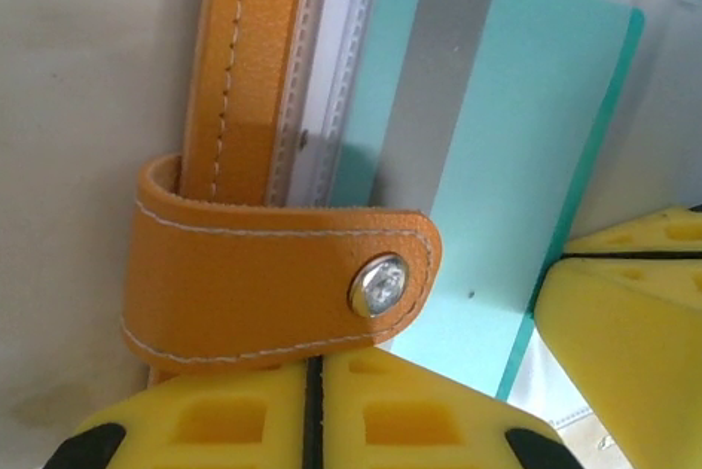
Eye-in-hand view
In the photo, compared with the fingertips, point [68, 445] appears lower.
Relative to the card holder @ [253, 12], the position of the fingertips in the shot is lower.
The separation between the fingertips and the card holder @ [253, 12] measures 56 mm.
